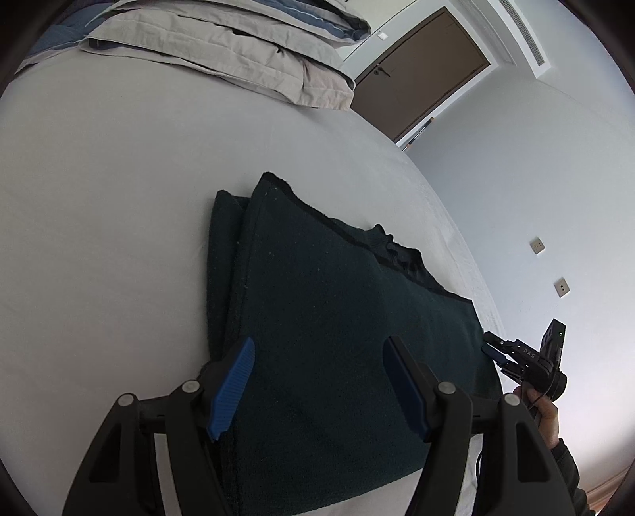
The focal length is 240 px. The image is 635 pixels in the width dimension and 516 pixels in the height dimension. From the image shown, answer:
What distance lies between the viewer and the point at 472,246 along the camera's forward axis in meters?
1.451

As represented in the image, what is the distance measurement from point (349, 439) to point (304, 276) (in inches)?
5.00

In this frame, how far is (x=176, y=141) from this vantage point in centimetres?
19.3

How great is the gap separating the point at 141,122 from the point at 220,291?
0.737 ft

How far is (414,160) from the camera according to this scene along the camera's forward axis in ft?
7.228

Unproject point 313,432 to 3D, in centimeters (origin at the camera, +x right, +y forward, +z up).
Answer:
(-0.4, 12.6, -9.5)

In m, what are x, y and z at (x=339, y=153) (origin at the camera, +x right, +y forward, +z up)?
(0.042, 0.458, 0.253)

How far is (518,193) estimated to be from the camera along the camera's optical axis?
1203 mm

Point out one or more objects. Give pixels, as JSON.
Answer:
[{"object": "brown door", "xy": [421, 71]}]

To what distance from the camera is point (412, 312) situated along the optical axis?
0.877 ft

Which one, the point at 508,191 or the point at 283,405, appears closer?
the point at 283,405

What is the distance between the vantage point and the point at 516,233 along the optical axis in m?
1.185

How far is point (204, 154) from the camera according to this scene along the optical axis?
20.9cm

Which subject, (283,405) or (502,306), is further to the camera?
(502,306)

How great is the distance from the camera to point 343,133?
58.3 cm

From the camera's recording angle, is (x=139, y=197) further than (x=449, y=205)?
No

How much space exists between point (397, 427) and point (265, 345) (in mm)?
132

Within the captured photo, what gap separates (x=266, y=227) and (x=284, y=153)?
178 millimetres
